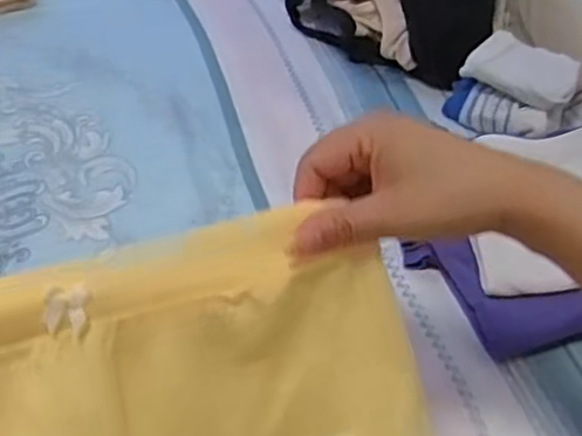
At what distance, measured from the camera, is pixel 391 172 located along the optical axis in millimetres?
353

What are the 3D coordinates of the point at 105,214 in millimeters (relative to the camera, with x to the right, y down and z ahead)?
(-148, -5, 597)

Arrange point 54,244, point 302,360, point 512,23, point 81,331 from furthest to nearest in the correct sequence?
point 512,23 → point 54,244 → point 302,360 → point 81,331

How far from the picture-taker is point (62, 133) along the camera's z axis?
0.658 metres

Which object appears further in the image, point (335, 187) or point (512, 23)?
point (512, 23)

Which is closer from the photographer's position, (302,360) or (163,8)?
(302,360)

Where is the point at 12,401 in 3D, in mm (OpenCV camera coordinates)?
(-118, 76, 326)

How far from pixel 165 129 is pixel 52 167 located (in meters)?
0.103

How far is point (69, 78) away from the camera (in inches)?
27.74

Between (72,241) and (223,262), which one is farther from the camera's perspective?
(72,241)

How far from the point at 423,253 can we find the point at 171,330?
0.263 meters

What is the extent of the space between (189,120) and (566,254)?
41.6cm

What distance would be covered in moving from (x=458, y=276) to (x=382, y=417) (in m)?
0.186

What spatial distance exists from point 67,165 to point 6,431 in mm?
344

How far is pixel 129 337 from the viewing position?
1.124 ft

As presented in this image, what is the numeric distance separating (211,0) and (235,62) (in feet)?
0.427

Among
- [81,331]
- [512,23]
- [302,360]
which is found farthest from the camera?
[512,23]

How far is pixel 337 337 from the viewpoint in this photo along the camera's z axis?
1.256ft

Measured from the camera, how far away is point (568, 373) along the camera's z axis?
507 millimetres

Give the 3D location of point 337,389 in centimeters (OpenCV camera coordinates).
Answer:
(2.4, 8.6, 38.7)

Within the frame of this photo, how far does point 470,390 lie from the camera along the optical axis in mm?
493

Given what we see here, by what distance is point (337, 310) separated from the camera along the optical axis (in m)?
0.379

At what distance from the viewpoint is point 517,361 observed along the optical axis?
51.2 cm
